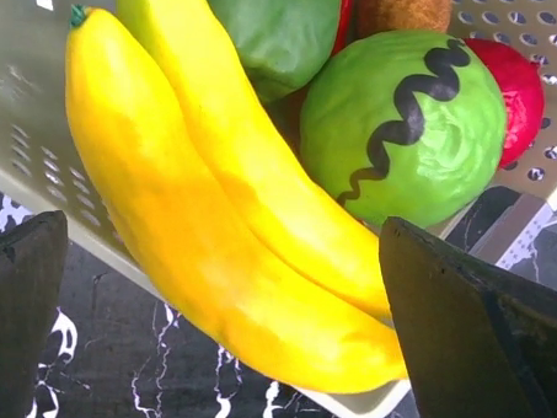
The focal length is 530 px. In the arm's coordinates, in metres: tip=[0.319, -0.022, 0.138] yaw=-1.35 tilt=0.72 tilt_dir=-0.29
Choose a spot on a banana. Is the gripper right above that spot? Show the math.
Banana: at (287, 327)
Going straight down, the gripper lands at: (201, 207)
Gap right in the picture ~ 0.025 m
Gap up in the picture ~ -0.040 m
Picture right, in the arm's axes = (cos(yaw), sin(yaw)) = (cos(-1.35), sin(-1.35)) = (0.219, -0.976)
Picture up, in the arm's axes = (-sin(yaw), cos(yaw)) = (0.976, 0.219)
Move = gap right * picture right + gap up * picture up = 0.025 * (0.219, -0.976) + (-0.040) * (0.976, 0.219) = (-0.034, -0.033) m
Target = tip + move = (0.319, -0.022) + (-0.034, -0.033) = (0.285, -0.055) m
Length of the move = sqrt((-0.034)**2 + (-0.033)**2) = 0.047 m
Lined up (within 0.02 m)? 0.047 >= 0.02, so no
